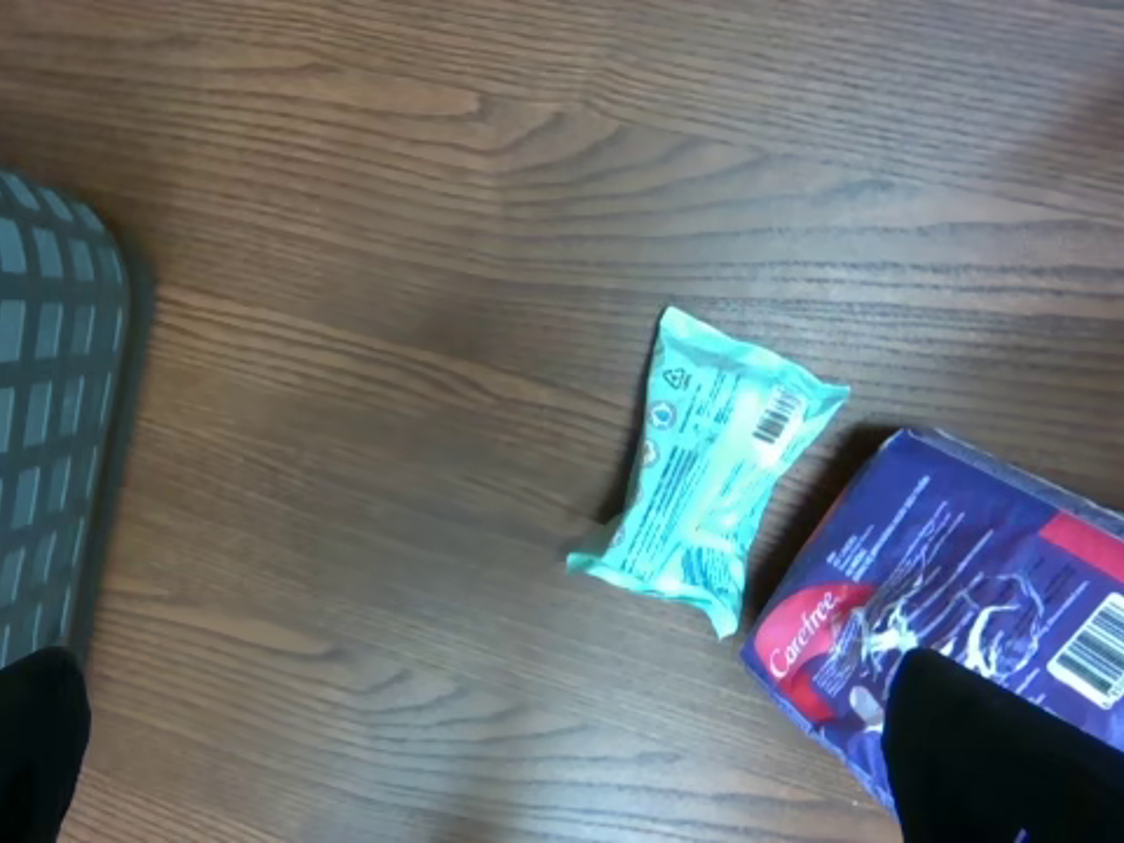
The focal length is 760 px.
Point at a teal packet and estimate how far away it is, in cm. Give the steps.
Position in the image: (708, 476)
Endpoints: (646, 594), (758, 346)
Apparent size = √((758 − 646)² + (594 − 346)²) = 272 px
Real size ≈ 12.1 cm
Depth = focal length × real size ÷ apparent size = 760 × 12.1 ÷ 272 = 33.8 cm
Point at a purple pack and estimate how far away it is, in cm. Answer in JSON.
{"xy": [996, 621], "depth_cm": 24.9}
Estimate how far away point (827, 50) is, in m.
0.326
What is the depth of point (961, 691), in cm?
7.9
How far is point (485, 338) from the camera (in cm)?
36.8
